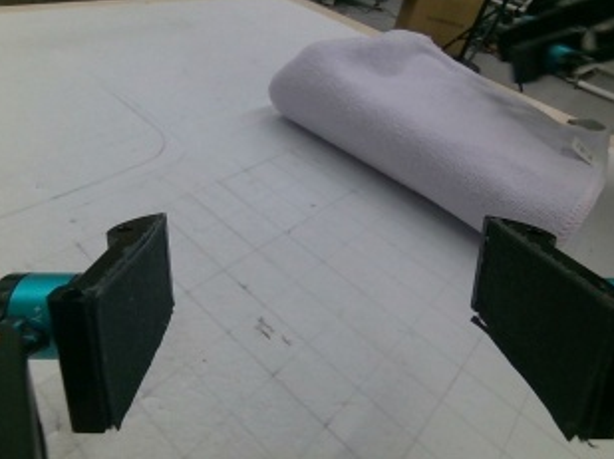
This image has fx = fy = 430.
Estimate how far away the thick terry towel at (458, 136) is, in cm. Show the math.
Physical size ≈ 17.8 cm
Edges: (299, 54), (591, 205)
Size in the image = √((591 − 299)² + (205 − 54)²) = 329 px
Depth = focal length × physical size ÷ size in the image = 430 × 17.8 ÷ 329 = 23.3 cm
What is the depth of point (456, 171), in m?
0.222
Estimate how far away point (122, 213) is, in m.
0.197
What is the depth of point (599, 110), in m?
2.488
